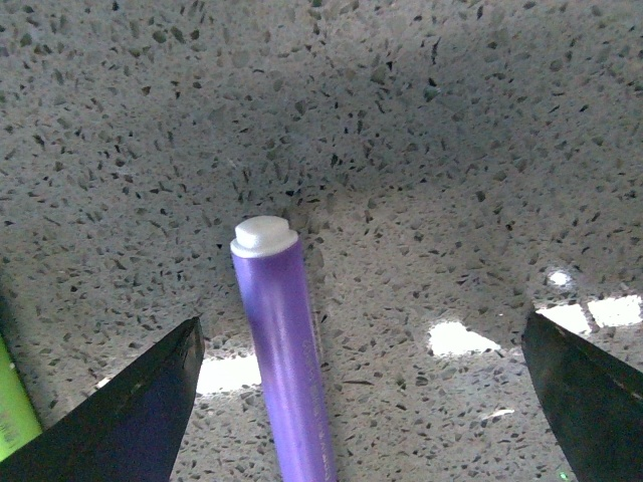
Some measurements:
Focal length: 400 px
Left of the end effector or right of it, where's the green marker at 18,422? left
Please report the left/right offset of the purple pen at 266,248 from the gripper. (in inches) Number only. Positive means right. -0.8
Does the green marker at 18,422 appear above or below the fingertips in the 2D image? below
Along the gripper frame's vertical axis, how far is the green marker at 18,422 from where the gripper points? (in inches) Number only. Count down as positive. 1.1
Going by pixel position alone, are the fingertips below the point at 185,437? no
